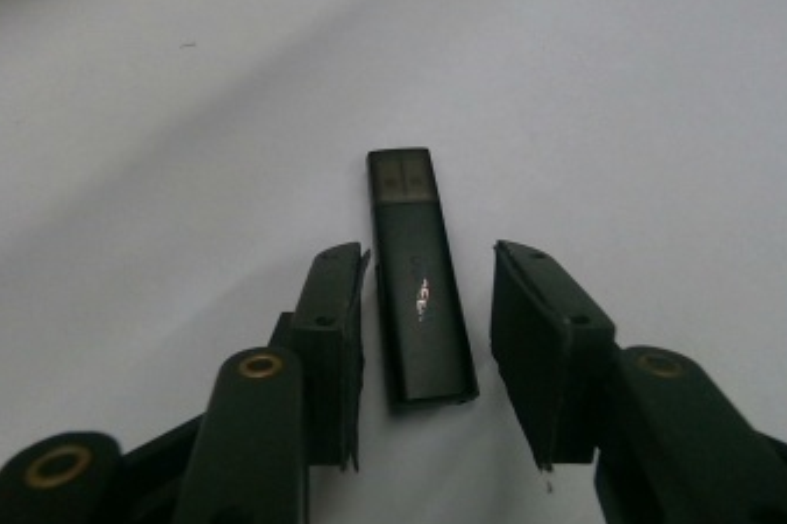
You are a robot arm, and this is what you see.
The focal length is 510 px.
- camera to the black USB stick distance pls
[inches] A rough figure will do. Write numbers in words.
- Four inches
